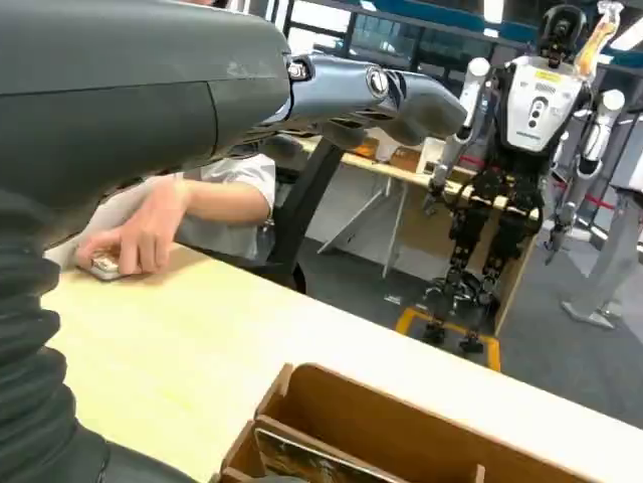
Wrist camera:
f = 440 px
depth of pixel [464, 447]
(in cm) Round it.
18 cm.
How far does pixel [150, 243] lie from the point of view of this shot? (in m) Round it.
0.51 m.
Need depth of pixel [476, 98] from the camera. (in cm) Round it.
169 cm.
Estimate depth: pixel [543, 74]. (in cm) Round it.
154 cm.
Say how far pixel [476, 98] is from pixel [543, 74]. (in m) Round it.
0.25 m.
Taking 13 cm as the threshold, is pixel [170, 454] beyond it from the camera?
Yes.
